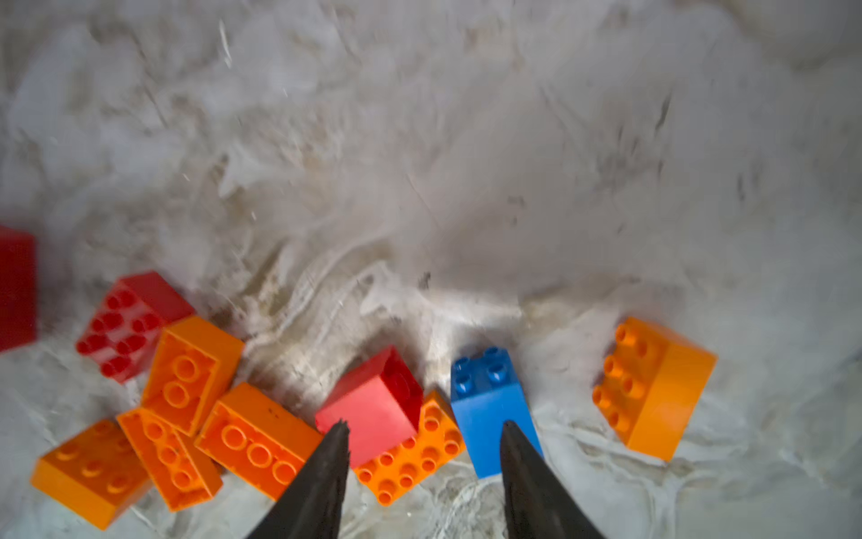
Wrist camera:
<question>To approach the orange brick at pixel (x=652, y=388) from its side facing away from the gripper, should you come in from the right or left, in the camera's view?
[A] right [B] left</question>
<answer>[A]</answer>
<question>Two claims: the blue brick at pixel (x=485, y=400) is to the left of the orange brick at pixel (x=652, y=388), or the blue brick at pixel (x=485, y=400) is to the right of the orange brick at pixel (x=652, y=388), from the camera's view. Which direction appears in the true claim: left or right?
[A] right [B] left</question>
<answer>[B]</answer>
